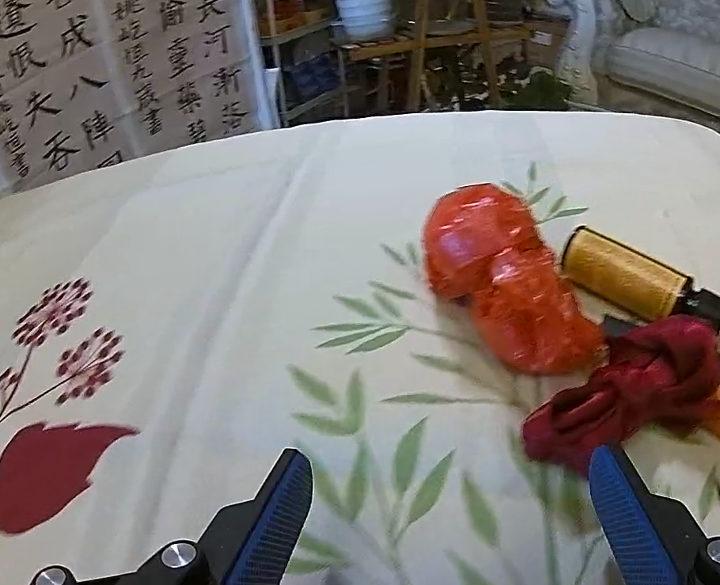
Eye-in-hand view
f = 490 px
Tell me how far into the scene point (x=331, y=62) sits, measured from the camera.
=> Point (x=331, y=62) sits about 145.0 centimeters away.
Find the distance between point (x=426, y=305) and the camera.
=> Point (x=426, y=305) sits about 19.4 centimeters away.
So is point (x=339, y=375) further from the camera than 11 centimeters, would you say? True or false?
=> true
